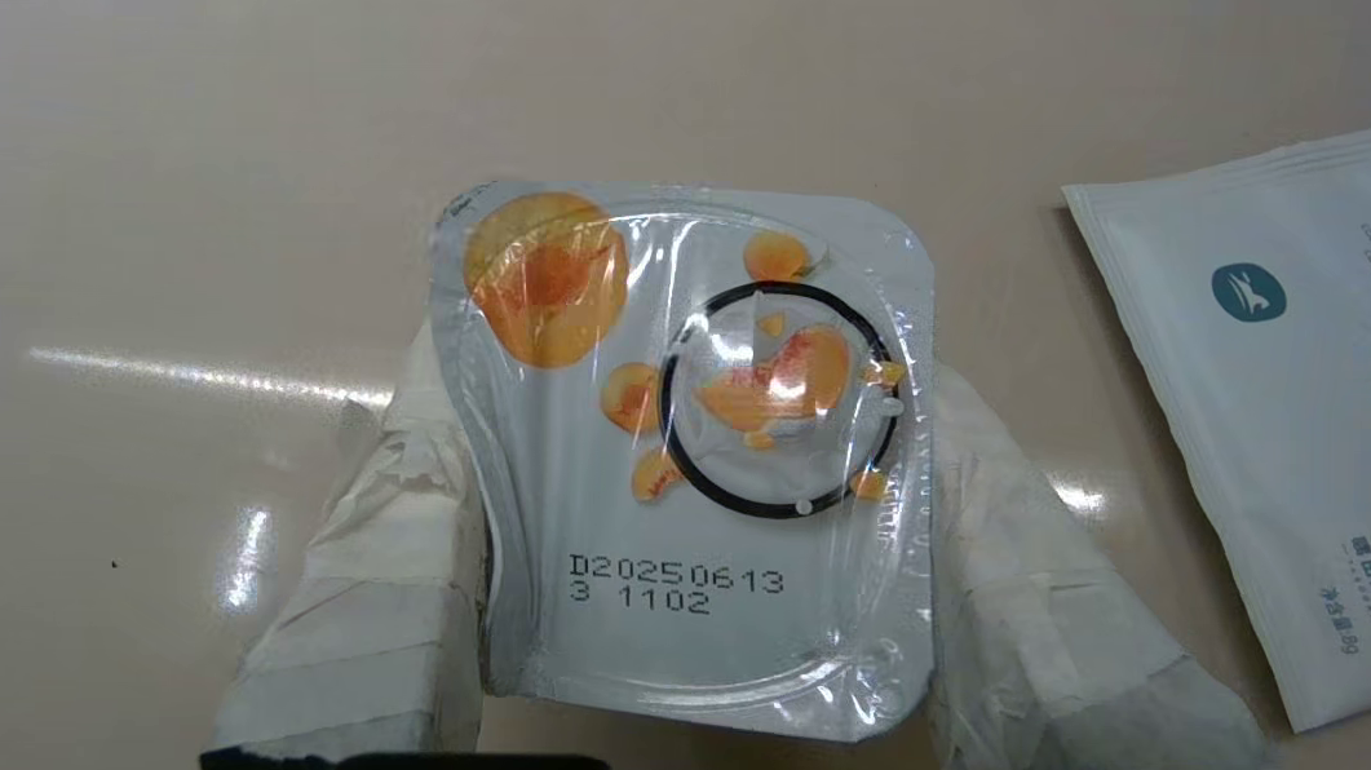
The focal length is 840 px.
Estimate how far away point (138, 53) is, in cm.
20.8
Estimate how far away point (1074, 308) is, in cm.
15.8
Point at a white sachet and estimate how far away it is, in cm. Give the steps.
Pixel: (1307, 412)
Opposite edges: (1250, 158), (1357, 712)
Apparent size = √((1357 - 1250)² + (712 - 158)²) = 564 px
Actual size ≈ 9.8 cm
Depth = focal length × actual size / apparent size = 840 × 9.8 / 564 = 14.6 cm
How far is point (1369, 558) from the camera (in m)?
0.134
